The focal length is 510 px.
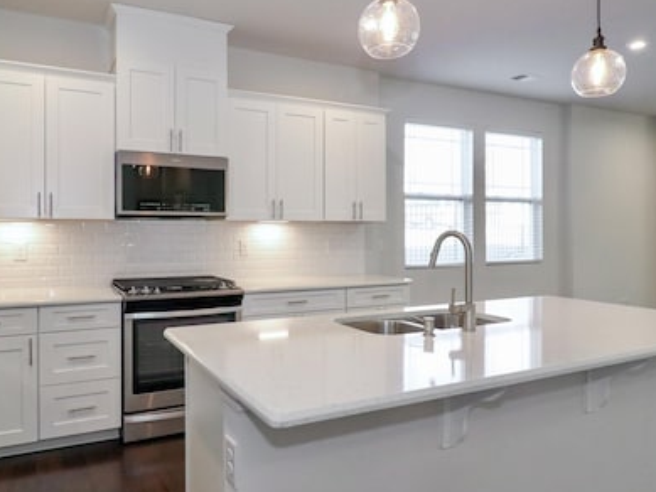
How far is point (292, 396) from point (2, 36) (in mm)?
3431

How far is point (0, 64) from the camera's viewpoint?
292 cm

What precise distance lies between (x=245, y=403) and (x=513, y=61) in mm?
4397

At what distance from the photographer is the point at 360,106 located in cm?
439

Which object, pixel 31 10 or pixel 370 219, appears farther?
pixel 370 219

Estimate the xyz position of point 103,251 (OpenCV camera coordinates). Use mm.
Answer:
(-1650, 43, 3553)

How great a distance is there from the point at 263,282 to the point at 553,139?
14.2 feet

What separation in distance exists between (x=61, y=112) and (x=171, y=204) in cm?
91

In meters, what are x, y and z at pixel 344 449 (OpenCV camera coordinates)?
(0.04, 0.62, 1.57)

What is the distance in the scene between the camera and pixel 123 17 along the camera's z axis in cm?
325

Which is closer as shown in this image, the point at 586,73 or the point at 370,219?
the point at 586,73

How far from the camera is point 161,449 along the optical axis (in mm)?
3028

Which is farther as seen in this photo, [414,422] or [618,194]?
[618,194]

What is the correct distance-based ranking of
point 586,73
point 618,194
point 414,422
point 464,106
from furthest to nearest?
point 618,194
point 464,106
point 586,73
point 414,422

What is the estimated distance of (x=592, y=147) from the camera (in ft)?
21.8

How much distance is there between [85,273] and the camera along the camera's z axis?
137 inches

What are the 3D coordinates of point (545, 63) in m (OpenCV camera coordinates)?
(1.92, -1.64, 4.76)

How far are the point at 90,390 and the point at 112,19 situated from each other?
97.9 inches

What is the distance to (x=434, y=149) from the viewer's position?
17.8 feet

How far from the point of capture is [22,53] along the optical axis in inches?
130

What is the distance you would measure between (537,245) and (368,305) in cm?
309

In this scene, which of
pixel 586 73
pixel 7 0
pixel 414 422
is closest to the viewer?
pixel 414 422

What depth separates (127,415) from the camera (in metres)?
3.05
